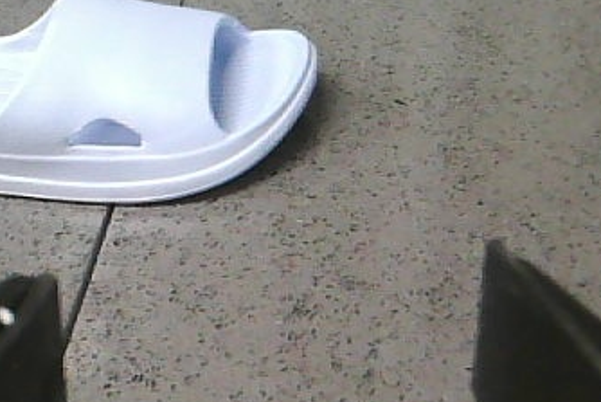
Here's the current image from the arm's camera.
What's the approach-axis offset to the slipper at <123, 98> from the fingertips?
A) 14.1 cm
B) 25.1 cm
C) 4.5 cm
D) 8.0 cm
B)
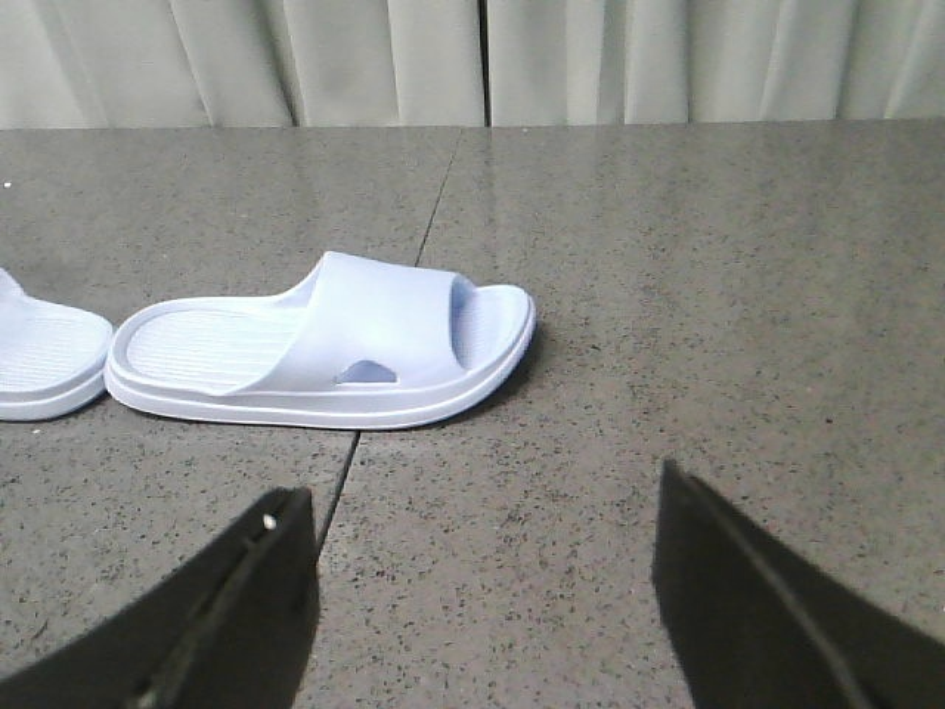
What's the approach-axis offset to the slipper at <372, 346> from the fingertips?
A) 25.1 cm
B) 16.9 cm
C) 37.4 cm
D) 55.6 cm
A)
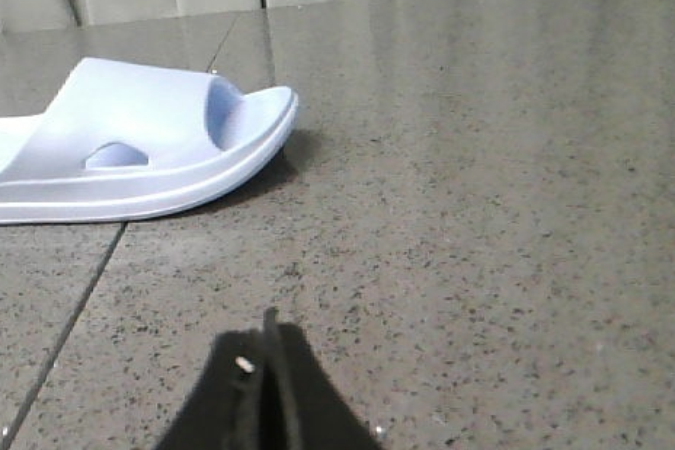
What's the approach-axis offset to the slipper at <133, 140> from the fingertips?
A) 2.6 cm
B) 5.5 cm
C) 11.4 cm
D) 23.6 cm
D)
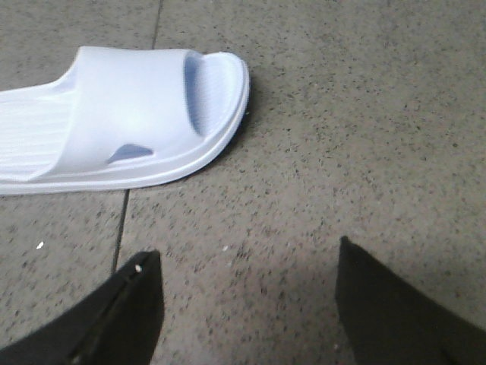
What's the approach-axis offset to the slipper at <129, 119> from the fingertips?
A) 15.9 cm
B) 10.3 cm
A)
